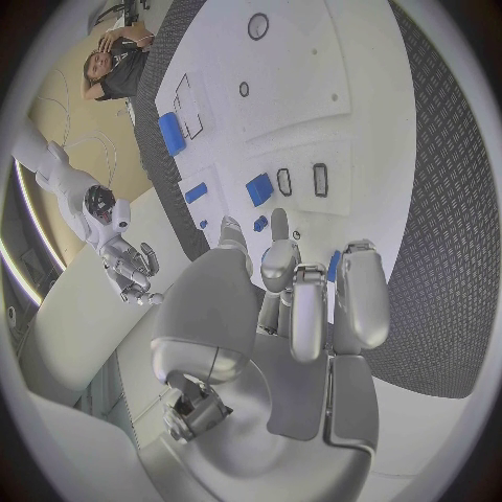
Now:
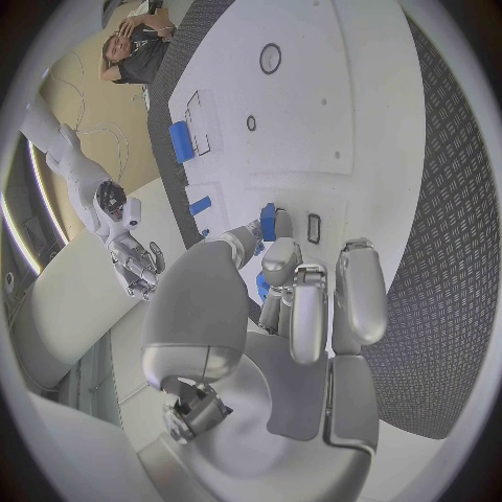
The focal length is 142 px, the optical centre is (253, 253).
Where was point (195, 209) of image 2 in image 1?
[189, 198]
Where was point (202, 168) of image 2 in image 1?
[194, 155]
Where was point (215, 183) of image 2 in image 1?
[210, 165]
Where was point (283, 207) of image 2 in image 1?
[285, 167]
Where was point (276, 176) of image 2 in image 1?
[274, 136]
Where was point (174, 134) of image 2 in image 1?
[163, 126]
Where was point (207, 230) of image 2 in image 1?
[205, 221]
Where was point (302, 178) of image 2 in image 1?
[302, 131]
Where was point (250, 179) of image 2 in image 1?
[246, 148]
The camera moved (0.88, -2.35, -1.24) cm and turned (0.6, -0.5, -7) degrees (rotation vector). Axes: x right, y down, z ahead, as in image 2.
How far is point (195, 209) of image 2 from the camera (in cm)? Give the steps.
Same point in image 1: (189, 198)
Lens distortion: too large to triangulate
Depth ≈ 21.1 cm
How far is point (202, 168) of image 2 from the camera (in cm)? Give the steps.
Same point in image 1: (194, 155)
Lens distortion: too large to triangulate
Depth ≈ 22.6 cm
